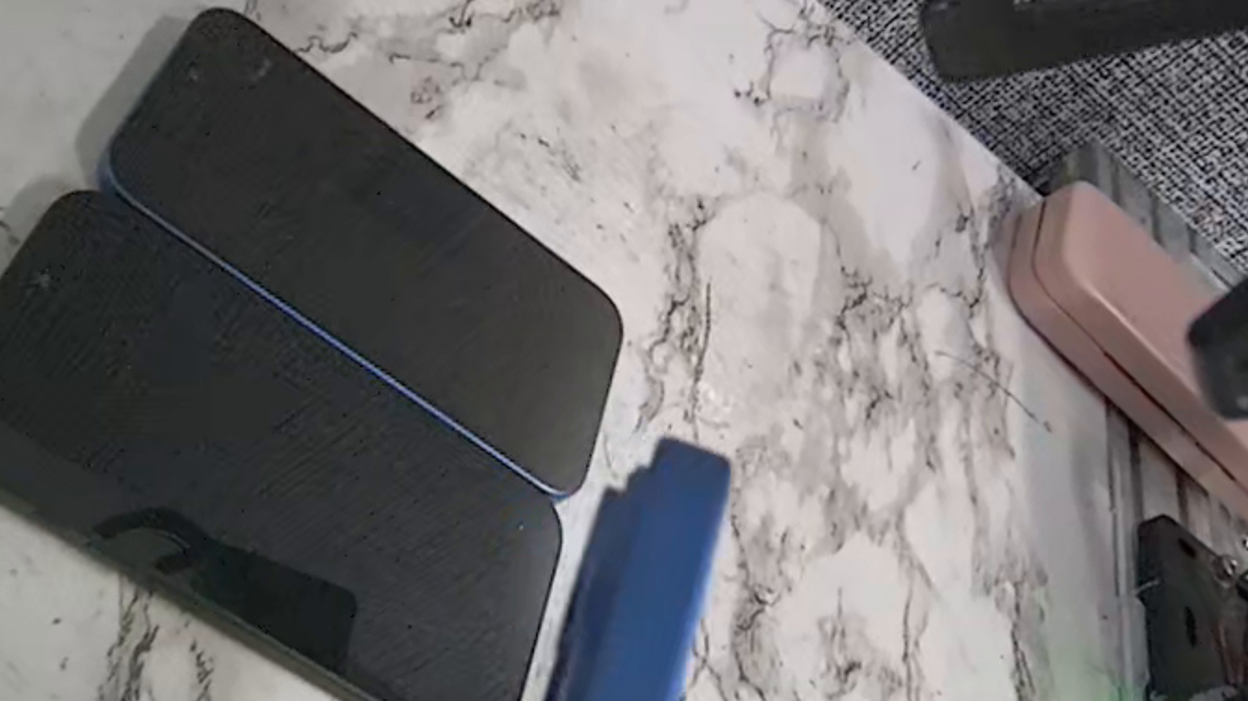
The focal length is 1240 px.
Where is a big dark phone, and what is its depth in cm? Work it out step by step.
Location: (134, 394)
Endpoints: (188, 605), (348, 359)
Span in pixels = sqrt((348 - 188)^2 + (605 - 359)^2) = 293 px
True span ≈ 7.0 cm
Distance = focal length * true span / span in pixels = 1240 * 7.0 / 293 = 29.6 cm
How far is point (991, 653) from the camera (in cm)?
40.8
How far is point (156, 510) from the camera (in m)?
0.26
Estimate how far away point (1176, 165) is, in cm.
62.8
